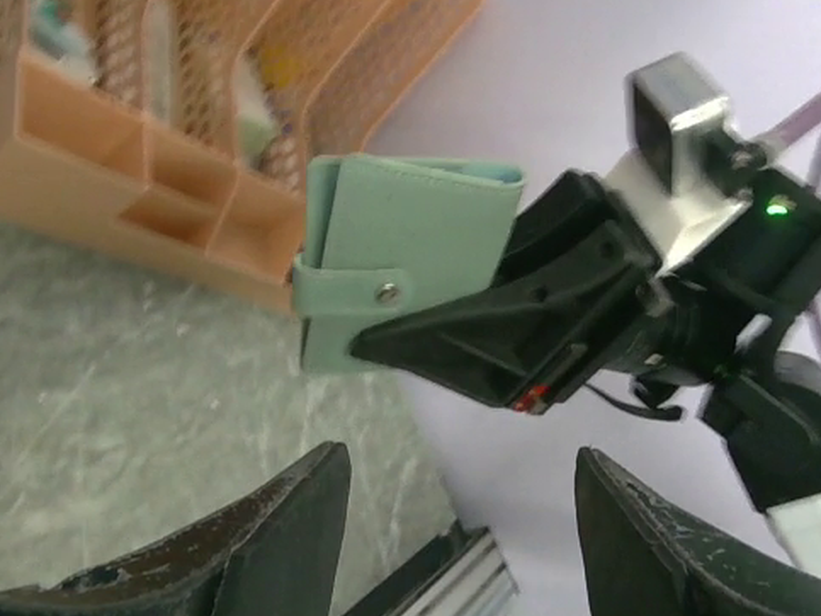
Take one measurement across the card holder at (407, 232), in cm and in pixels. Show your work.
True size ≈ 7.8 cm
Edges: (296, 261), (493, 270)
Apparent size = √((493 − 296)² + (270 − 261)²) = 197 px
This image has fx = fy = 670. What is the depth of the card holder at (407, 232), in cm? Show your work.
Distance = focal length × true size / apparent size = 670 × 7.8 / 197 = 26.5 cm
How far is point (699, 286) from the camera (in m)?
0.337
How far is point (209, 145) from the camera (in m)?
0.568
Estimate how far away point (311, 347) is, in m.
0.278
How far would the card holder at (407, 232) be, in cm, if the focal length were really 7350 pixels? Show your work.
Distance = focal length × true size / apparent size = 7350 × 7.8 / 197 = 291.0 cm
